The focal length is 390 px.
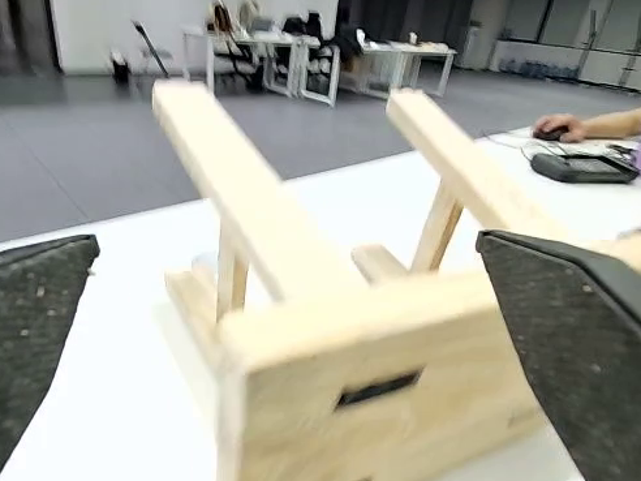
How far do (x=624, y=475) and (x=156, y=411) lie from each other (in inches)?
9.73

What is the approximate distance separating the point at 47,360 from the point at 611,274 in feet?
0.357

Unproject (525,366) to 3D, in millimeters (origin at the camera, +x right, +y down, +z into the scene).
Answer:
(43, 26, 85)

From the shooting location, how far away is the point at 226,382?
11.3cm

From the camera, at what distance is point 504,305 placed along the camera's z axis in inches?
3.68

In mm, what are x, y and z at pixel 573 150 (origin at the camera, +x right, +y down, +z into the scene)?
(574, -205, 911)

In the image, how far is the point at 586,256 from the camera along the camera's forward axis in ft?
0.240

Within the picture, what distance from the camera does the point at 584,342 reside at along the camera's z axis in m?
0.070

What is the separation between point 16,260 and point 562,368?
4.11 inches

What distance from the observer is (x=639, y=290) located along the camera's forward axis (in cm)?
6.5

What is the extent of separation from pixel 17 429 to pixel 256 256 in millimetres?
123

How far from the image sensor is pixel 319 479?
161mm

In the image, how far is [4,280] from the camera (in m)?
0.071

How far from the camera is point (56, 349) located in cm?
8.5

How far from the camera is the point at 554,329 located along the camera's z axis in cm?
7.6

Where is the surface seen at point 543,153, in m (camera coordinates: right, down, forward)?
(0.493, -0.194, 0.885)

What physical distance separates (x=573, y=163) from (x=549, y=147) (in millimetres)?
161
